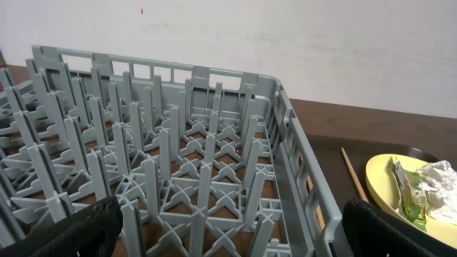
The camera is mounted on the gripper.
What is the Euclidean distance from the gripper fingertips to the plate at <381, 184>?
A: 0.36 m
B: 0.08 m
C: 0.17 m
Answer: A
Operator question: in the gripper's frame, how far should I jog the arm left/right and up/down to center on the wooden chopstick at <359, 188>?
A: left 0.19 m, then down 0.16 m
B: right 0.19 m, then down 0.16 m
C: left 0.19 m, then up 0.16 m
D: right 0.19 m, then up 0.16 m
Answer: B
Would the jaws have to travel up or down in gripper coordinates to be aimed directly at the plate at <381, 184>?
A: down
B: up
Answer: A
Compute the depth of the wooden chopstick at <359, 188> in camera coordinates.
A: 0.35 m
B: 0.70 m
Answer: A
